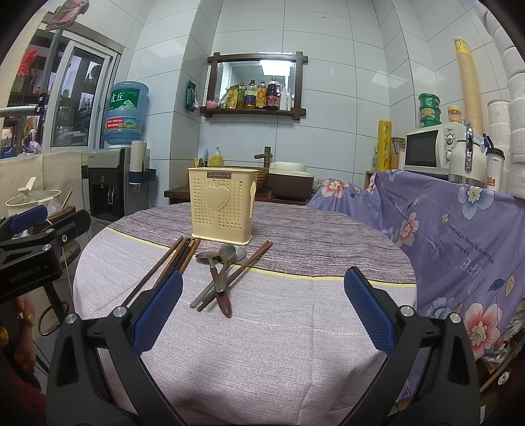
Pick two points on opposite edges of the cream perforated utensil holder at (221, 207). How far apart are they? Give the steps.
True size ≈ 13.5 cm
Opposite edges: (191, 203), (253, 207)
Apparent size = sqrt((253 - 191)^2 + (207 - 203)^2) = 62 px
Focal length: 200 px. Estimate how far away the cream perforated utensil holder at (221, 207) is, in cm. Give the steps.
Depth = focal length * true size / apparent size = 200 * 13.5 / 62 = 43.5 cm
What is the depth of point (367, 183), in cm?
134.3
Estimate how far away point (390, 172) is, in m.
0.988
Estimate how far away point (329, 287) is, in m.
0.273
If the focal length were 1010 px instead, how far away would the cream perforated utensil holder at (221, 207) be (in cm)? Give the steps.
Depth = focal length * true size / apparent size = 1010 * 13.5 / 62 = 219.9 cm
